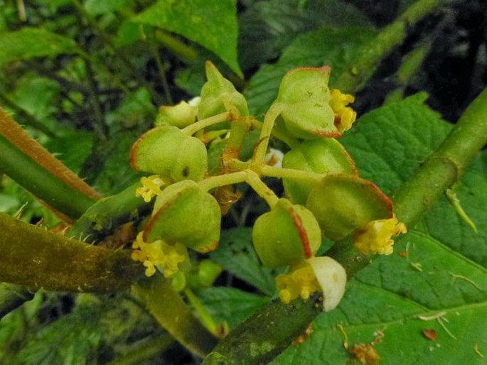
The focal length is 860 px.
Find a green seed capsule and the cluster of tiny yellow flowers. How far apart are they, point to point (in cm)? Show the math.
Green seed capsule: at (347, 204), depth ≈ 12.8 cm
Cluster of tiny yellow flowers: at (158, 255), depth ≈ 13.0 cm
Gap in the image plane ≈ 2.9 cm
Depth gap = 13.0 - 12.8 = 0.2 cm
Straight-line distance = sqrt(gap in the image plane^2 + depth gap^2) = sqrt(2.9^2 + 0.2^2) = 2.9 cm
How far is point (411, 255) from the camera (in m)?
0.19
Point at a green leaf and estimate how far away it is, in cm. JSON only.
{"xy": [414, 260], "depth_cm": 19.2}
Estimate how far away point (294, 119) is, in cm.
13.6
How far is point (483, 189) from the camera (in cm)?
19.9
